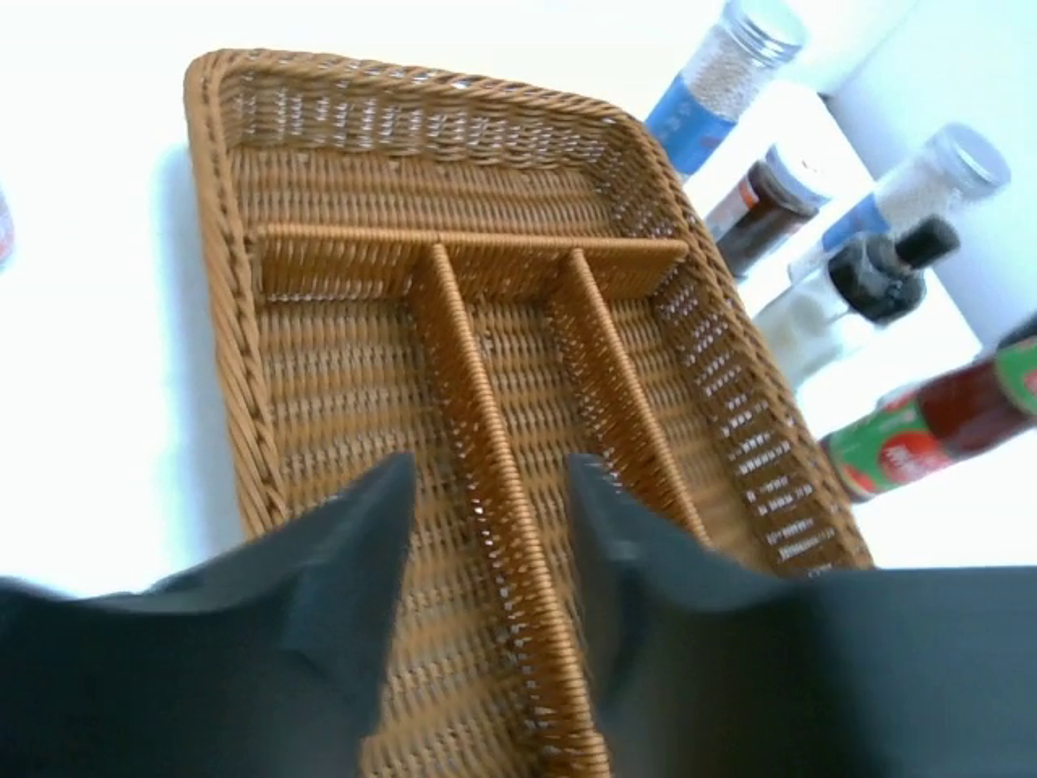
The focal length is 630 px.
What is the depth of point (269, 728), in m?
0.065
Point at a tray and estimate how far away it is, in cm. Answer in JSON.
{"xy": [426, 320], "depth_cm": 32.6}
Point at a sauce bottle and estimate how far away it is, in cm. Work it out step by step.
Position in the image: (969, 409)
Edge pixels: (925, 383), (958, 461)
Size in pixels = sqrt((958 - 925)^2 + (461 - 383)^2) = 85 px
Physical size: about 4.9 cm
Depth = focal length * physical size / size in pixels = 630 * 4.9 / 85 = 36.3 cm
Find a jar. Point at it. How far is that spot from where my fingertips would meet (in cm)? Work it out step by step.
Where the fingertips would meet: at (486, 468), depth: about 14.9 cm
Jar: at (757, 36), depth: about 38.6 cm
Ahead = object depth - fingertip depth = 38.6 - 14.9 = 23.7 cm
Right of the fingertips: about 16.0 cm
Down from the fingertips: about -24.0 cm
Straight-line distance = sqrt(ahead^2 + right^2 + down^2) = sqrt(23.7^2 + 16.0^2 + (-24.0)^2) = 37.3 cm
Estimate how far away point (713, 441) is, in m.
0.392
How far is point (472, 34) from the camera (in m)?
0.521
